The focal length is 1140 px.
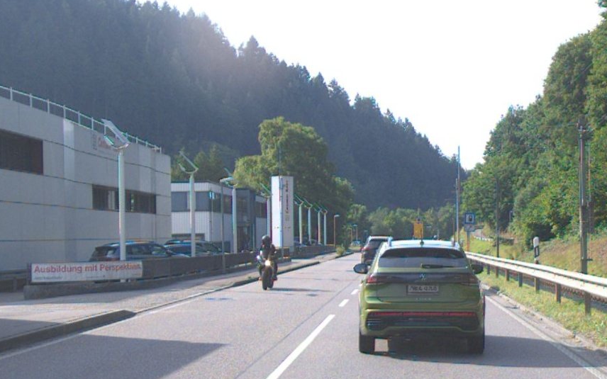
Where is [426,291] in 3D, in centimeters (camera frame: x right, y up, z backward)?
(156, -123, -1441)

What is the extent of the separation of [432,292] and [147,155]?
188ft

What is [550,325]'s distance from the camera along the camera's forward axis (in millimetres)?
20508

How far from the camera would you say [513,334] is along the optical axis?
18.8m

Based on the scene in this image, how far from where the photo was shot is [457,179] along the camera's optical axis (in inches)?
2711

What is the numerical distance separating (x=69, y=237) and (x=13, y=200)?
840 cm

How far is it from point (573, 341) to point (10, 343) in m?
8.25

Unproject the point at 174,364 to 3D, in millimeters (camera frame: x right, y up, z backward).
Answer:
(-1607, -2083, -14470)

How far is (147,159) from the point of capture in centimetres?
7063

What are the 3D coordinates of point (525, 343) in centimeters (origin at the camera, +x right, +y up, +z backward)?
(334, -222, -1698)

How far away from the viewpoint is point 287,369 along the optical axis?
13.7m

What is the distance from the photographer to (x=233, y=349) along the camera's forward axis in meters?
16.2

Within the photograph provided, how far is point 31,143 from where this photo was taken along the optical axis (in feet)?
166

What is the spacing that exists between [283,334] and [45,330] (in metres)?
3.68

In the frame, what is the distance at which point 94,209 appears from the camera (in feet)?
196

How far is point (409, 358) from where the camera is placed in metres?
15.0
